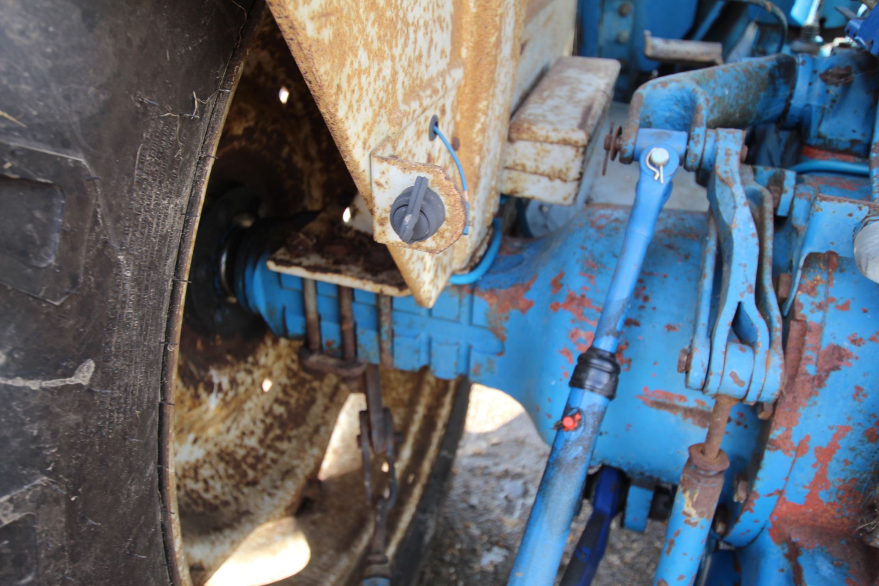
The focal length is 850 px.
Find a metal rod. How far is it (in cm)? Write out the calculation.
Position in the image: (633, 249)
Edge pixels: (601, 349), (664, 149)
Size in pixels = sqrt((664 - 601)**2 + (349 - 149)**2) = 210 px
Physical size ~ 19.9 cm
Depth = focal length * physical size / size in pixels = 850 * 19.9 / 210 = 80.5 cm
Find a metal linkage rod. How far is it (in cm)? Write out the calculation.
Position in the image: (311, 315)
Edge pixels: (307, 279), (315, 351)
Size in pixels = sqrt((315 - 307)**2 + (351 - 279)**2) = 72 px
Physical size ~ 8.9 cm
Depth = focal length * physical size / size in pixels = 850 * 8.9 / 72 = 105.1 cm
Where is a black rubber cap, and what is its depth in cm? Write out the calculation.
Position in the image: (597, 372)
Edge pixels: (578, 357), (615, 388)
Size in pixels = sqrt((615 - 578)**2 + (388 - 357)**2) = 48 px
Physical size ~ 4.4 cm
Depth = focal length * physical size / size in pixels = 850 * 4.4 / 48 = 77.9 cm
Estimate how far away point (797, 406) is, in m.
0.789
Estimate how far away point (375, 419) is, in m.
1.132
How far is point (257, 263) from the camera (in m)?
1.018
